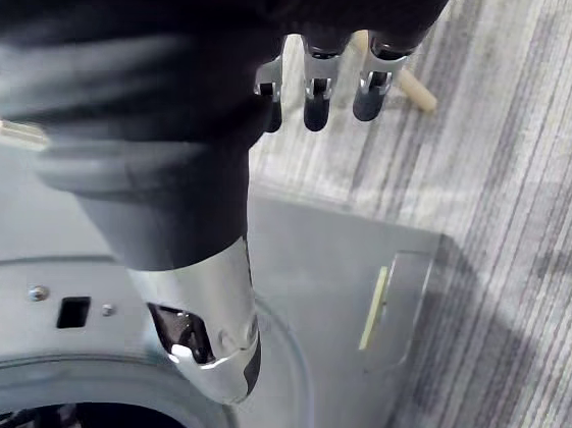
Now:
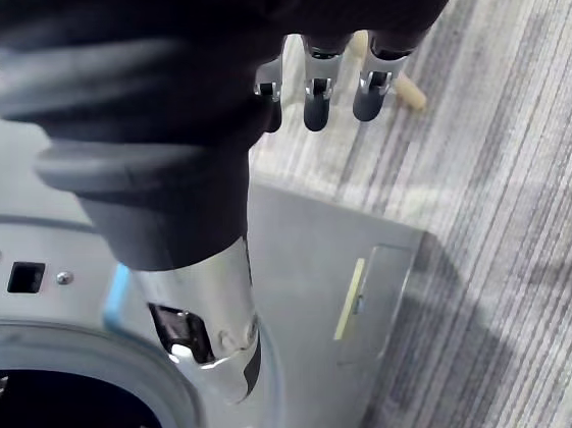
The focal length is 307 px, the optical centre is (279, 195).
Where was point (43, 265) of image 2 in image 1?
[88, 299]
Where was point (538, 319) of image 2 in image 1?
[560, 319]
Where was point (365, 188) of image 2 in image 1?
[378, 192]
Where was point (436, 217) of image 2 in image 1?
[453, 219]
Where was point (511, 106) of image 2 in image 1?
[524, 107]
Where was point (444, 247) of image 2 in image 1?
[461, 249]
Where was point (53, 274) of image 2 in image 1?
[98, 307]
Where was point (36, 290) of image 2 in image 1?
[83, 324]
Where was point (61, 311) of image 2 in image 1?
[106, 342]
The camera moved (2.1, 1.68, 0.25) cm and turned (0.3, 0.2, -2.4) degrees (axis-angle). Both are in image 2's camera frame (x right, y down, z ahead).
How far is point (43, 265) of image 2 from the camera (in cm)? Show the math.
Match in image 1: (88, 299)
Lens distortion: small
With the camera's turn undone = (88, 299) rotated by (-0.3, -0.2, 2.4) degrees = (82, 293)
Disparity in x = 82 - 43 = 39 px
Pixels from centre = 82 - 279 = -197 px
Depth = (focal length × move right - pixels from centre × move ahead) / disparity = (307 × 2.1 - (-197) × 0.25) / 39 = (644.7 - (-49.25)) / 39 = 693.95 / 39 = 17.8 cm
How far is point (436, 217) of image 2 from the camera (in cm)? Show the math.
Match in image 1: (453, 219)
Lens distortion: small
With the camera's turn undone = (453, 219) rotated by (-0.3, -0.2, 2.4) degrees = (450, 228)
Disparity in x = 450 - 436 = 14 px
Pixels from centre = 450 - 279 = 171 px
Depth = (focal length × move right - pixels from centre × move ahead) / disparity = (307 × 2.1 - 171 × 0.25) / 14 = (644.7 - 42.75) / 14 = 601.95 / 14 = 43.0 cm
